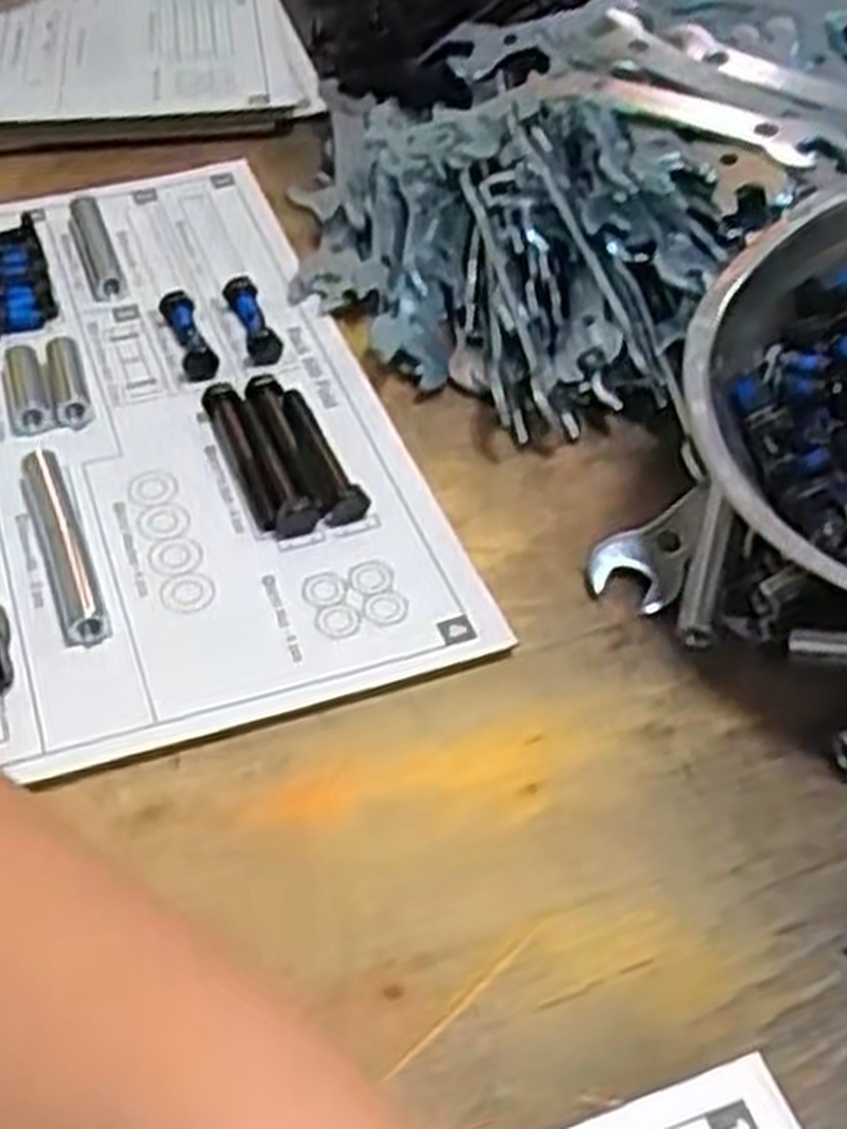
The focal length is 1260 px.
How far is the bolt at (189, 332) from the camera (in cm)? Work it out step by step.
Endpoints: (172, 291), (207, 381)
True span: about 4.4 cm
Span in pixels = sqrt((207 - 172)^2 + (381 - 291)^2) = 97 px
Depth = focal length * true span / span in pixels = 1260 * 4.4 / 97 = 57.2 cm
